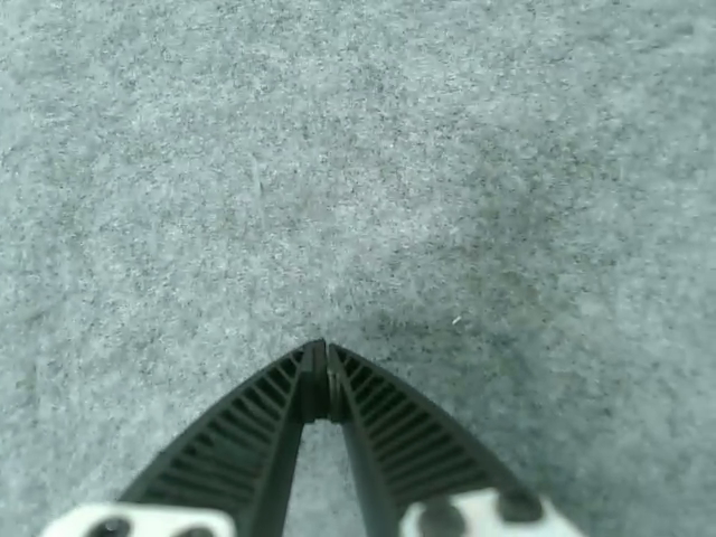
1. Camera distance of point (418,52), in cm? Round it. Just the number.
21
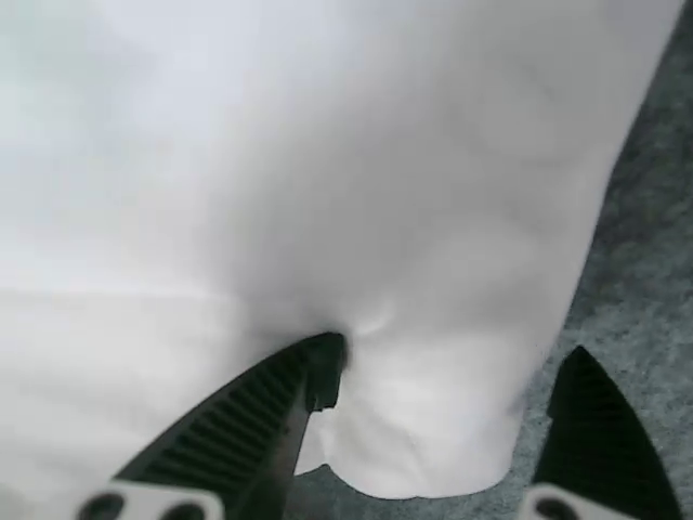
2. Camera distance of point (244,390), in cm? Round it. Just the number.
12
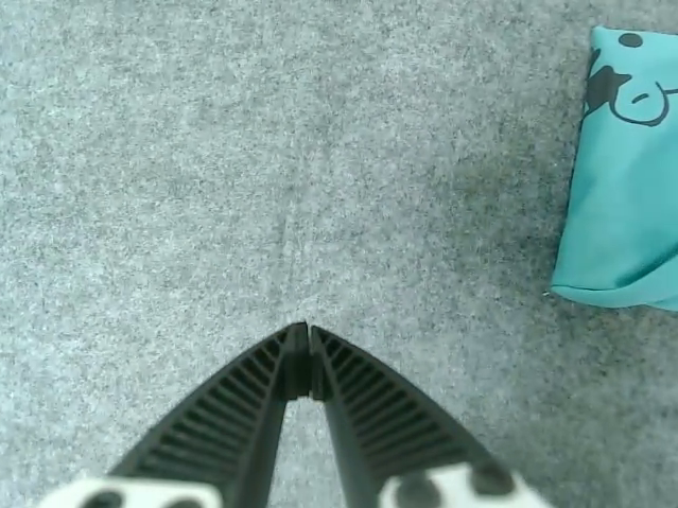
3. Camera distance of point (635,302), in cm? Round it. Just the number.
22
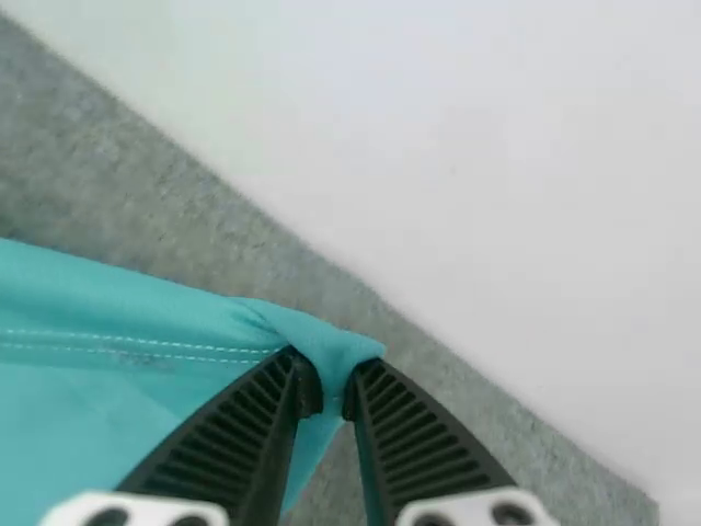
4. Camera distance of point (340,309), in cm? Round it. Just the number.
37
